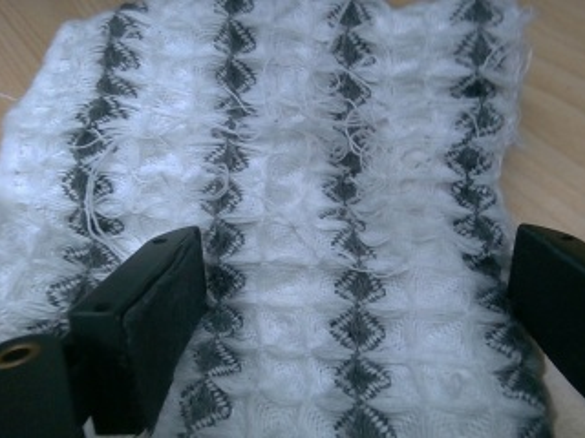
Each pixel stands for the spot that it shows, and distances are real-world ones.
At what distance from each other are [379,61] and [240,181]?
0.178 ft

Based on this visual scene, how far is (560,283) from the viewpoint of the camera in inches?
2.88

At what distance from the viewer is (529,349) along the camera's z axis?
0.083 meters

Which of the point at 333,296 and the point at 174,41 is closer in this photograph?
the point at 333,296

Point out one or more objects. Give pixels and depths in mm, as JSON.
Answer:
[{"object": "cloth", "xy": [304, 137], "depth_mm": 107}]

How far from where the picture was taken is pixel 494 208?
9.5cm

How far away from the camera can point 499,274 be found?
0.091 meters

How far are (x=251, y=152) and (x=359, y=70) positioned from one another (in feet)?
0.132

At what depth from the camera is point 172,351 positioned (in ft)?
0.246

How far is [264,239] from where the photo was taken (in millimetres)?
96

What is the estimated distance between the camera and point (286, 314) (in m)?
0.089

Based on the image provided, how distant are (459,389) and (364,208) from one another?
0.046 metres

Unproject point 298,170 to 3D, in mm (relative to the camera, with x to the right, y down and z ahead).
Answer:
(2, -13, 103)

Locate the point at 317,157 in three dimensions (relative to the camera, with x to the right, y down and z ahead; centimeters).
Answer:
(0.7, -1.6, 10.5)

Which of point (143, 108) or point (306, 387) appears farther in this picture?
point (143, 108)

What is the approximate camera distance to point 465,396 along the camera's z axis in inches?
3.12

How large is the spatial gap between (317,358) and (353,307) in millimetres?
14
